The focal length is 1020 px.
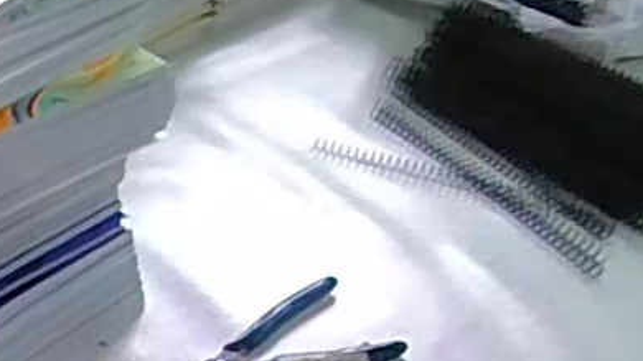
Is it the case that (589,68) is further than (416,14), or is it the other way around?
(416,14)

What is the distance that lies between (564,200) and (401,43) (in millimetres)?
258

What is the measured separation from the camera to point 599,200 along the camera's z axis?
789mm

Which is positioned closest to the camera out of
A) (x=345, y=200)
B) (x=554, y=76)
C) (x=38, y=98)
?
(x=38, y=98)

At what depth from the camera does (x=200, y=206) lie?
738mm

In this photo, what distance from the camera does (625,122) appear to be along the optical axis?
0.825m

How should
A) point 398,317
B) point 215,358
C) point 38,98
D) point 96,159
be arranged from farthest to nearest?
point 398,317 > point 215,358 > point 96,159 > point 38,98

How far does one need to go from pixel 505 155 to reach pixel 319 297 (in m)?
0.226

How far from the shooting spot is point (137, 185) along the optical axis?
0.744 meters

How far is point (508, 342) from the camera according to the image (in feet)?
2.162

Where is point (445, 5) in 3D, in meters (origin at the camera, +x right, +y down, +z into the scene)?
(0.112, -0.158, 0.938)

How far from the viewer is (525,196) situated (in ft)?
2.528

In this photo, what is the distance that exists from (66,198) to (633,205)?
0.439 meters

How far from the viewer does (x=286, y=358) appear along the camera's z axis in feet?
2.004

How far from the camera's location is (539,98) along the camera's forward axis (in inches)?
32.86

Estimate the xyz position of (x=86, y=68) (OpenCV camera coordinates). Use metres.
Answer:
(-0.123, -0.059, 0.524)

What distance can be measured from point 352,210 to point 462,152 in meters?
0.119

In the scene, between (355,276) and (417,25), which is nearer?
(355,276)

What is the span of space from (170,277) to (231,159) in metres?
0.138

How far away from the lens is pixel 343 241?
71.6cm

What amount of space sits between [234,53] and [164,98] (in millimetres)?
334

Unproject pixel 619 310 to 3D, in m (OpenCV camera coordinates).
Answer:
(0.195, 0.085, 0.710)
